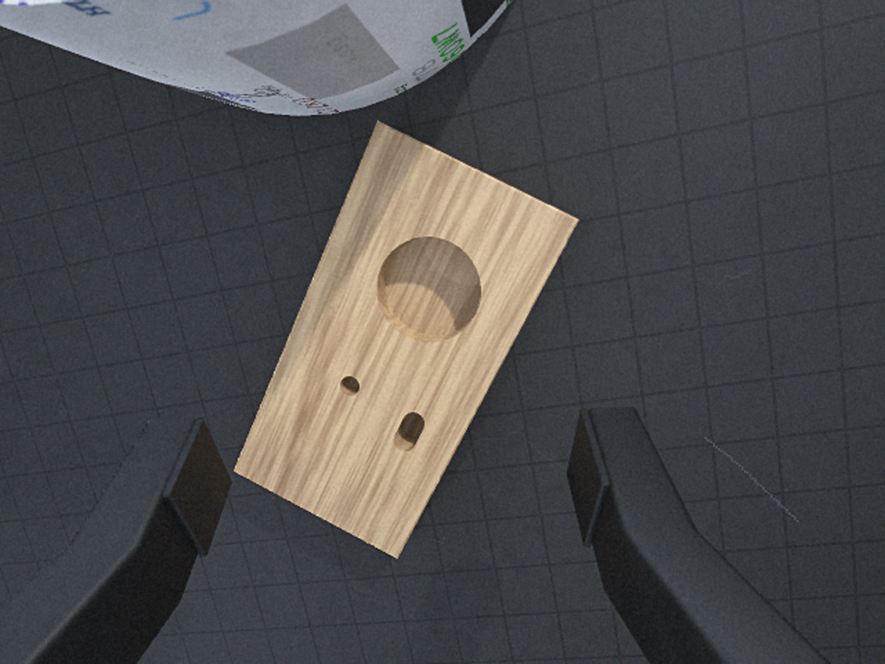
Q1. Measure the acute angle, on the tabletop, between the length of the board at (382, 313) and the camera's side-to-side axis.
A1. 64 degrees

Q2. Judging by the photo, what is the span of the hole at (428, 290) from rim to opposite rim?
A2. 0.027 m

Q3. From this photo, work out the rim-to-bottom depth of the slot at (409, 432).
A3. 0.011 m

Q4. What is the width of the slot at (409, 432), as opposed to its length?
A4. 0.006 m

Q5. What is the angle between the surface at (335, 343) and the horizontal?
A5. 0 degrees

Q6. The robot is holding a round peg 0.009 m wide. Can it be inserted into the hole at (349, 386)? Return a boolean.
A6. false

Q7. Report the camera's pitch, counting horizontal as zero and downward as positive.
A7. 76 degrees

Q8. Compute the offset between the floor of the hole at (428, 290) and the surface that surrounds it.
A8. 0.009 m

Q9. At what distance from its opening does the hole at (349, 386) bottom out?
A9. 0.007 m

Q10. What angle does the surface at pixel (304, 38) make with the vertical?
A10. 1 degree

